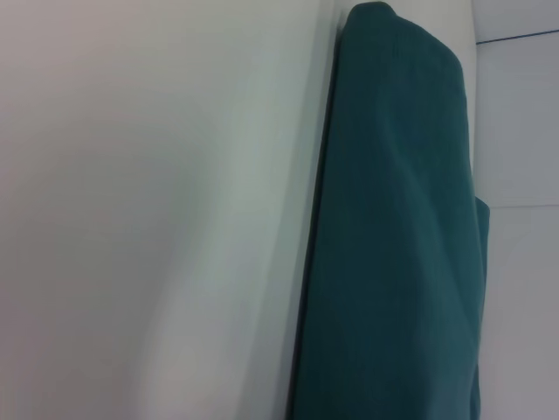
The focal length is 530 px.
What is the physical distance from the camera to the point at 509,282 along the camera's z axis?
2.712 ft

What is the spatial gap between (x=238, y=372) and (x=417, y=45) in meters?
0.175

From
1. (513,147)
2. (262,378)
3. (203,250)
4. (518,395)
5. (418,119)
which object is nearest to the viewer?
(203,250)

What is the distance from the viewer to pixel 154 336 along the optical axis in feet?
0.447

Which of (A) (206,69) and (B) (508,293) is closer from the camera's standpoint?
(A) (206,69)

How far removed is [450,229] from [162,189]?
152 mm

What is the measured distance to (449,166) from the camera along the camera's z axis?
25.0cm

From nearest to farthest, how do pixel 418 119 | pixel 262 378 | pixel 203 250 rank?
1. pixel 203 250
2. pixel 262 378
3. pixel 418 119

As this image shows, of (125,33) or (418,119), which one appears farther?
(418,119)

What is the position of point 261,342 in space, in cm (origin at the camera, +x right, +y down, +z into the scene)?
(-0.4, 4.6, 18.8)

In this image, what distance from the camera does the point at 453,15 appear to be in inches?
28.91

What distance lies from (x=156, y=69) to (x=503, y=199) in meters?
0.872

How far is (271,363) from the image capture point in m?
0.194

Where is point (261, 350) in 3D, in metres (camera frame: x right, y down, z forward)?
(-0.004, 0.048, 0.188)

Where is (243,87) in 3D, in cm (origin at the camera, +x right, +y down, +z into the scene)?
(-1.0, -4.2, 18.0)

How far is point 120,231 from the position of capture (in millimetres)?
126

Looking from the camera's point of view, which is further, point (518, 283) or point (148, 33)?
point (518, 283)

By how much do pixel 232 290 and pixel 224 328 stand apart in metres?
0.012

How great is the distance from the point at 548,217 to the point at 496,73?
33.9 cm

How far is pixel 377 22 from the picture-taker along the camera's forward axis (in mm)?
256

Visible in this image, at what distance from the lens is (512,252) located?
84.9 cm

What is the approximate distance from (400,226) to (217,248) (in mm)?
86

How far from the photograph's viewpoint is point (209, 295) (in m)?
0.159
